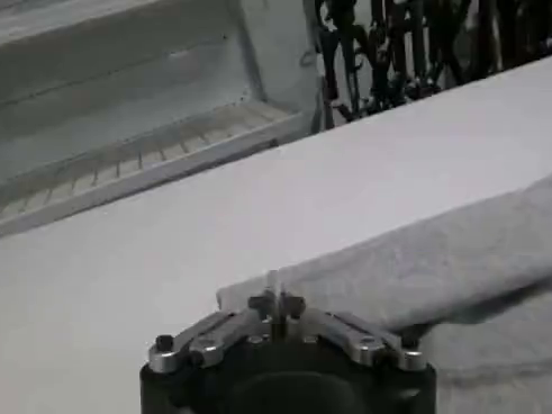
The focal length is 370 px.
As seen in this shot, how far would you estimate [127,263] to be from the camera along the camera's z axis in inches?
14.76

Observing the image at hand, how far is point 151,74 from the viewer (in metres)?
1.132

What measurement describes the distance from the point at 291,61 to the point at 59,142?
758 millimetres

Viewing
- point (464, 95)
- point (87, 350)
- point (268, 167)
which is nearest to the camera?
point (87, 350)

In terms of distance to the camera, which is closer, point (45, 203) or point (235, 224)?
point (235, 224)

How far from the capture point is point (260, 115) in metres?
1.067

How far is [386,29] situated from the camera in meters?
0.970

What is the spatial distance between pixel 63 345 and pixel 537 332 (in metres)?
0.325

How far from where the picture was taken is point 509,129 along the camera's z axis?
452 mm

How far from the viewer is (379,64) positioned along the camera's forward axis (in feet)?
3.270

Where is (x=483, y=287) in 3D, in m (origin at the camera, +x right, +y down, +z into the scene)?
(0.129, 0.050, 0.237)

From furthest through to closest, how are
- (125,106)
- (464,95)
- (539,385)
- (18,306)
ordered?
(125,106) > (464,95) > (18,306) > (539,385)

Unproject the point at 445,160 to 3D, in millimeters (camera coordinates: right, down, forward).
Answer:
(187, -52, 422)

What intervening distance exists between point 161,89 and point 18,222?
589 millimetres

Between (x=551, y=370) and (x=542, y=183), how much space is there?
19.5 centimetres

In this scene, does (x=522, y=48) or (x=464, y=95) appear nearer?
(x=464, y=95)

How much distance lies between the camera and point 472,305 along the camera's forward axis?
236 millimetres

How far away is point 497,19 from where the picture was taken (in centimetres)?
121.1

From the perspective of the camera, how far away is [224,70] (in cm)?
120.9

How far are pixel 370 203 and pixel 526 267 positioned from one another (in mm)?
155

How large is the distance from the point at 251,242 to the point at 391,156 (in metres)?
0.214

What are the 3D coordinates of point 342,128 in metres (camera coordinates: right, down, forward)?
(0.103, -0.123, 0.595)
